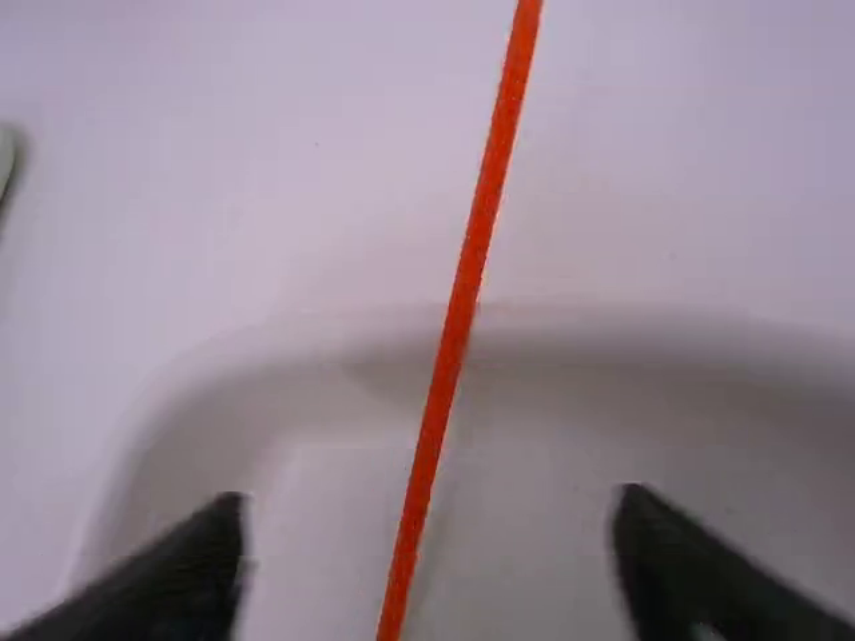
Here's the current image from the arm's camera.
fingers to the shallow white dish near 723,413 how far
I need it in cm.
Answer:
About 8.1 cm.
